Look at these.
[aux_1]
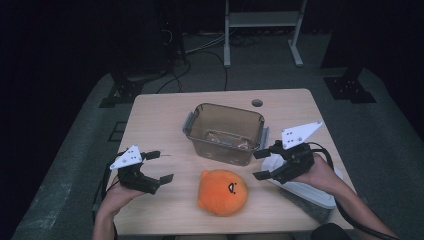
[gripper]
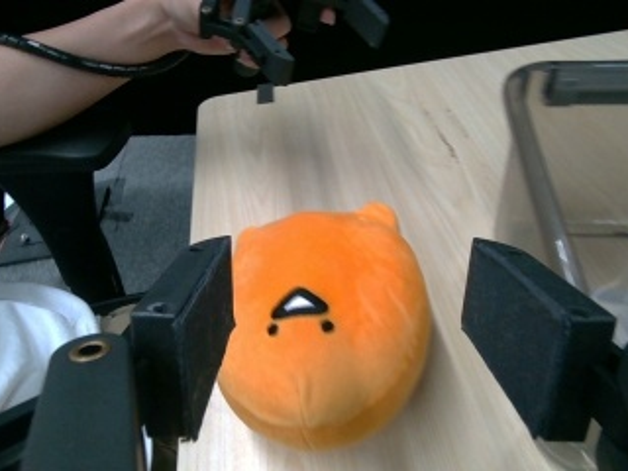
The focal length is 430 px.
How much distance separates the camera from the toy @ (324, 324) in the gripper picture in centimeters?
19.9 cm

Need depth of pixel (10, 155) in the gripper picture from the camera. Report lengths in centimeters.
40.0 cm

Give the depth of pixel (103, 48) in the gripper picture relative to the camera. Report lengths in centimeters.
37.9 cm

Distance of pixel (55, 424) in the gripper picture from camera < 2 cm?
no

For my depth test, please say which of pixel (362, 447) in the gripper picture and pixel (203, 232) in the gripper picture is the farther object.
pixel (203, 232) in the gripper picture

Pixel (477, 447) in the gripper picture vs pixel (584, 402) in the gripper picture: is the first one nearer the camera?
no

